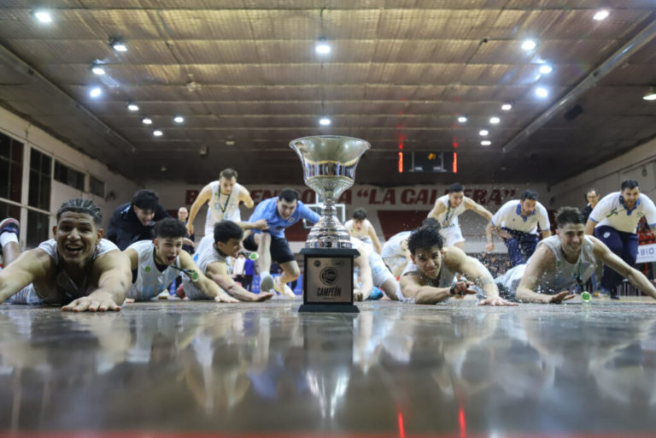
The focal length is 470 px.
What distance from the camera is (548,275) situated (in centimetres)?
334

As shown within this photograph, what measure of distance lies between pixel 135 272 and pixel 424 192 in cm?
1325

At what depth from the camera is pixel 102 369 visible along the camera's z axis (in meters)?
0.70

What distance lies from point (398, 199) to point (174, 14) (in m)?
11.3

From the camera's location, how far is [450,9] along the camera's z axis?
18.0 feet

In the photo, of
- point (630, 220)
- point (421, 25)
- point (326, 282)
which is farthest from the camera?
point (421, 25)

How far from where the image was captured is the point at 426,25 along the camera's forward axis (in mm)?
5836

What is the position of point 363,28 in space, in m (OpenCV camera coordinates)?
(0.44, -2.38, 5.91)

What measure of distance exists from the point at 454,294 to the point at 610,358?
5.47 ft

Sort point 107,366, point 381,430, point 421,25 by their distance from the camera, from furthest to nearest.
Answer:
point 421,25
point 107,366
point 381,430

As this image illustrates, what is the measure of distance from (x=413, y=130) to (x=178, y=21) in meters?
5.63

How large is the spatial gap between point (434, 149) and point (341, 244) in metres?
9.75

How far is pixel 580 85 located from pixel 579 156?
5257 millimetres

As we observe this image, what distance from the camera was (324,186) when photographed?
7.25 ft

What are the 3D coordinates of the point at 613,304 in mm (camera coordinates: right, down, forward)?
(1861, 559, 3070)

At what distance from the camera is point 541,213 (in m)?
5.39

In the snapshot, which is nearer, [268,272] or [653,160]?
[268,272]

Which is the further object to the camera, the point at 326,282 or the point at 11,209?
the point at 11,209

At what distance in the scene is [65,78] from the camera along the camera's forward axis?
24.8 ft

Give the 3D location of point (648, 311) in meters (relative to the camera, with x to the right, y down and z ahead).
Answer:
(1.48, 0.43, 2.18)

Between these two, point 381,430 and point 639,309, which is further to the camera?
point 639,309

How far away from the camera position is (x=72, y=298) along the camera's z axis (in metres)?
2.59

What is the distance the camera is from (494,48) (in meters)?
6.43
